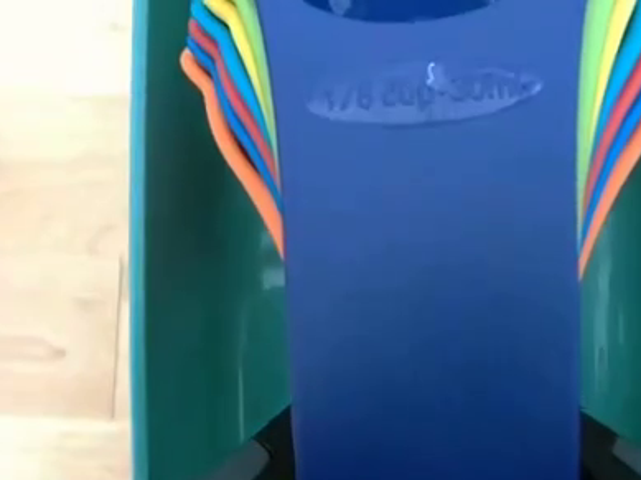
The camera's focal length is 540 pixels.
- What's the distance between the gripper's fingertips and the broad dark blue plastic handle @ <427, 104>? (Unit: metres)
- 0.065 m
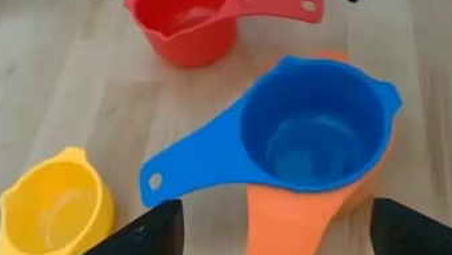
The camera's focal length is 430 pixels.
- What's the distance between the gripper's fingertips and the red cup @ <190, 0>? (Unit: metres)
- 0.274 m
